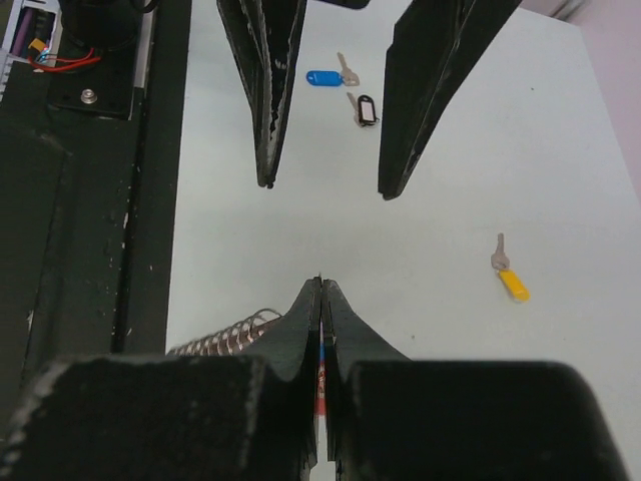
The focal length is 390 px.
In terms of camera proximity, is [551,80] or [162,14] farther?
[551,80]

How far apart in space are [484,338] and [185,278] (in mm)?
333

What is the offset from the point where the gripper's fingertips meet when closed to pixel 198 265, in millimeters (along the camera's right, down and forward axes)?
(-119, 5, 224)

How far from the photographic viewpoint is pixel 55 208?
34.6 cm

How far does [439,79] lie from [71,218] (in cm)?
34.6

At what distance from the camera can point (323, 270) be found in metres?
0.41

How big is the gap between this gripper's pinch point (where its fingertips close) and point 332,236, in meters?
0.28

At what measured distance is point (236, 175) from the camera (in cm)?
41.5

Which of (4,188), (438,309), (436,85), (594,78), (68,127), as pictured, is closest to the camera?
(436,85)

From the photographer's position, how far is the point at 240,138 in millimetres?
431

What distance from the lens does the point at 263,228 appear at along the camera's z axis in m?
0.41

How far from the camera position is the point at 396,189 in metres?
0.15

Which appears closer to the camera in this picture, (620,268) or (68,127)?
(68,127)

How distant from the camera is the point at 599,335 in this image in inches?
19.89

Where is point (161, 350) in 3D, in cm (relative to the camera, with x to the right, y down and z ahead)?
(-14.3, 9.4, 34.2)

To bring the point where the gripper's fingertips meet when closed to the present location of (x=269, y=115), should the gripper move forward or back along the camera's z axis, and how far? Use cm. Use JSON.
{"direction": "back", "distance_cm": 2.2}

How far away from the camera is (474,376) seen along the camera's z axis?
3.3 cm

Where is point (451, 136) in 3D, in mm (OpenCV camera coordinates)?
(173, -145, 534)

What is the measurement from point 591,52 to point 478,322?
0.60 meters

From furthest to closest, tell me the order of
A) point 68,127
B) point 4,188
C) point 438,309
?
1. point 438,309
2. point 68,127
3. point 4,188

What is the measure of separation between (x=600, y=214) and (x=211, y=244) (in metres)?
0.56

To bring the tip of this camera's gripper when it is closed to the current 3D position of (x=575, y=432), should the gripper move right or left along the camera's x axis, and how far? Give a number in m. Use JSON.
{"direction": "right", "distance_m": 0.021}

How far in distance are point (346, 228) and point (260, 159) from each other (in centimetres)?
30.3

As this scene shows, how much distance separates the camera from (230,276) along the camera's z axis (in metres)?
0.38

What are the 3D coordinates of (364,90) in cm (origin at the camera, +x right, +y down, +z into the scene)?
(5.1, -19.8, 51.0)

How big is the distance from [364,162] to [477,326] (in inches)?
9.15

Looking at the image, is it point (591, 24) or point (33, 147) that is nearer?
point (33, 147)
